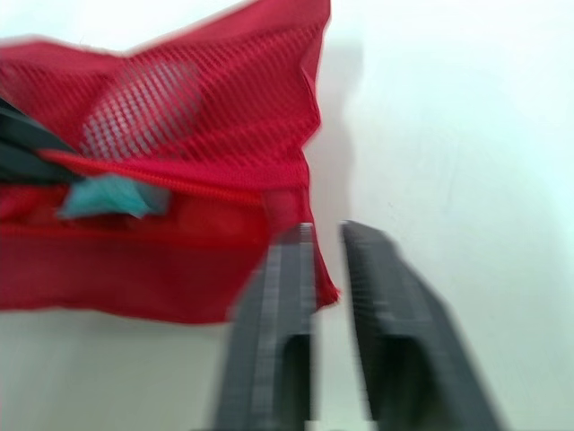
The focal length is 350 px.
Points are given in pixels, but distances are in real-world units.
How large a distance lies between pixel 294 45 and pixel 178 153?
0.077 metres

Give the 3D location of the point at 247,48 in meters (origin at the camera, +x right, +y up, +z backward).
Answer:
(-0.020, 0.080, -0.169)

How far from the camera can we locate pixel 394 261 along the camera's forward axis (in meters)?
0.073

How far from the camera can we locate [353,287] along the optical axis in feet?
0.251

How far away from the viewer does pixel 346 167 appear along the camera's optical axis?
0.596ft

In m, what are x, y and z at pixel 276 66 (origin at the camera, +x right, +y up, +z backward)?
(-0.005, 0.070, -0.166)

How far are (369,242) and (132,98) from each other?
0.142 m

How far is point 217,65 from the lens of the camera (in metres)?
0.166

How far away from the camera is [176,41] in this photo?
0.601ft

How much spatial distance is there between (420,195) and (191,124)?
0.112 meters

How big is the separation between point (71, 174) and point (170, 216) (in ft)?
0.153

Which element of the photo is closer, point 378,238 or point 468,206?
point 378,238

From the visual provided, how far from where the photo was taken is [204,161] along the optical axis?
0.146 meters

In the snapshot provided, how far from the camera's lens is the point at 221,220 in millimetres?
150

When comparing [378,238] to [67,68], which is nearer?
[378,238]

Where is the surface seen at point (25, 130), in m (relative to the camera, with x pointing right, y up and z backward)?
(-0.113, 0.036, -0.149)

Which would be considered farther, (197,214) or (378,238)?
(197,214)

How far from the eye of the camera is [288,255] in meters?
0.076

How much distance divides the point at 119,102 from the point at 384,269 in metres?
0.154

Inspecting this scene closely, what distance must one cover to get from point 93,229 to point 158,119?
0.057 m

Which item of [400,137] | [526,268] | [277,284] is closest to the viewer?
[277,284]

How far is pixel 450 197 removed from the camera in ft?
0.544

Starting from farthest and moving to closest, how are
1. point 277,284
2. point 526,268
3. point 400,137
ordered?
1. point 400,137
2. point 526,268
3. point 277,284
